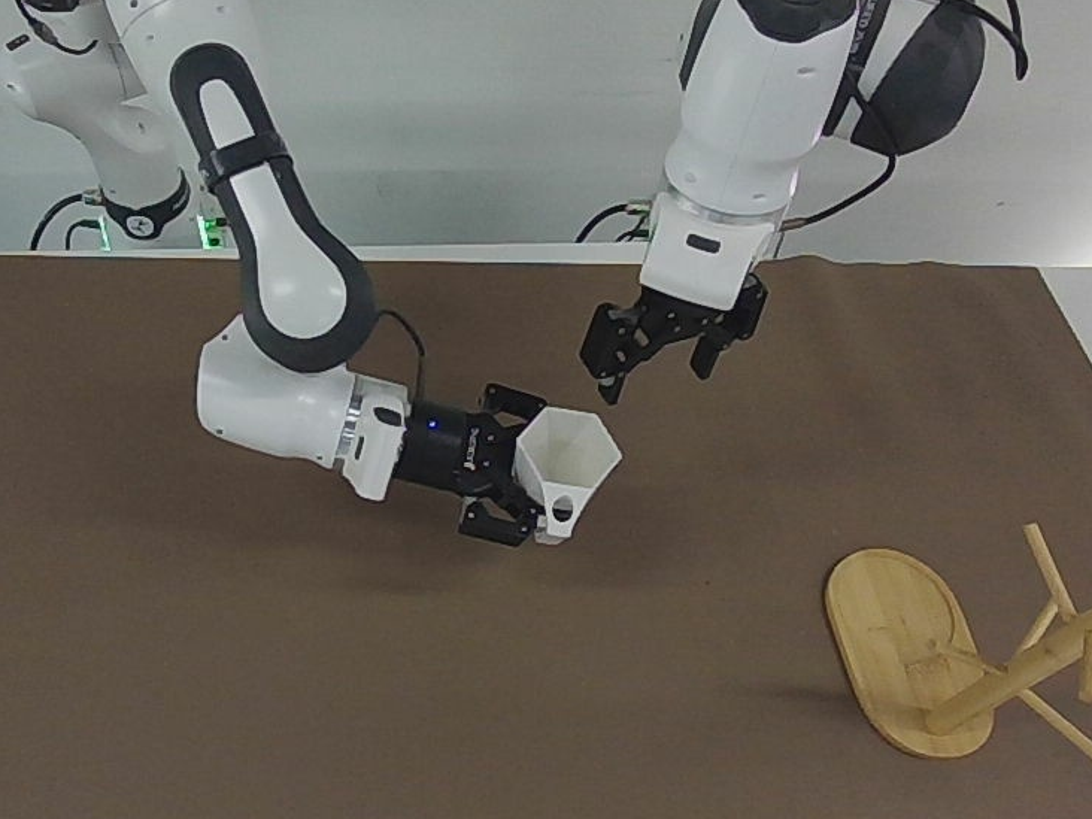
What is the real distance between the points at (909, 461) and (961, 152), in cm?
118.5
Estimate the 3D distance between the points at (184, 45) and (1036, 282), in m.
1.146
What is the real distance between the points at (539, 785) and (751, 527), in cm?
37.3
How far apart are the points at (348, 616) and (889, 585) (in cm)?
56.6
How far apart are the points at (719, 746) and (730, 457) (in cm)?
34.0
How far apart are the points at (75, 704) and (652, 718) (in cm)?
55.5
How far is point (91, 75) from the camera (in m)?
1.084
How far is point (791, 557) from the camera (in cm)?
98.3
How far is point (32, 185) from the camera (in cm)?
188.6
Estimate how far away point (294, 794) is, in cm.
83.7
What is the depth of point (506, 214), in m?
2.002
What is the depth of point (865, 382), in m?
1.121
